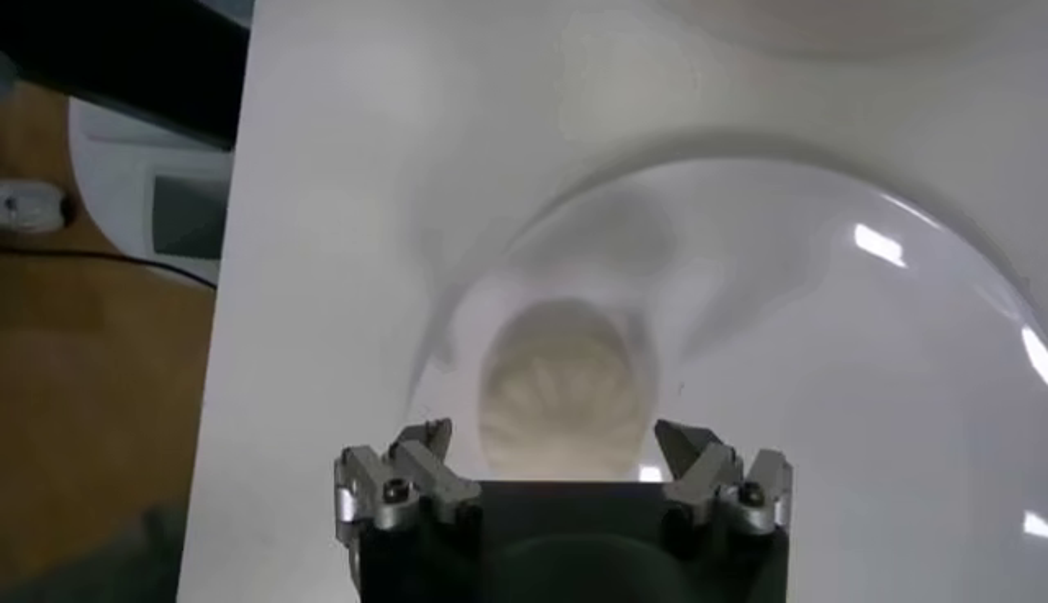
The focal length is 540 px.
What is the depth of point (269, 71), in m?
0.298
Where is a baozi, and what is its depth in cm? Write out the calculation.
Pixel: (560, 395)
Endpoints: (482, 389), (649, 389)
Size in pixels = 649 - 482 = 167 px
Actual size ≈ 8.4 cm
Distance from the camera = focal length × actual size / size in pixels = 540 × 8.4 / 167 = 27.2 cm
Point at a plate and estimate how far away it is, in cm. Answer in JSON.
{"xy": [852, 377], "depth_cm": 26.6}
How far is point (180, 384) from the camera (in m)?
1.131
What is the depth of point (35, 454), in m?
1.163
